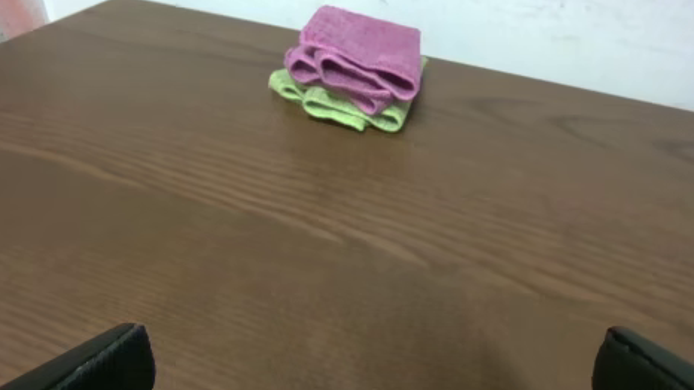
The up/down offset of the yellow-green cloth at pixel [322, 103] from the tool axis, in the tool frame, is 59mm down.
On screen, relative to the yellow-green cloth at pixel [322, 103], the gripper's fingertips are lower.
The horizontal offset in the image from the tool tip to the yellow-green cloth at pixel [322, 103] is 43mm to the left.
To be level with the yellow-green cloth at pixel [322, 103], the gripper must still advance 357mm.
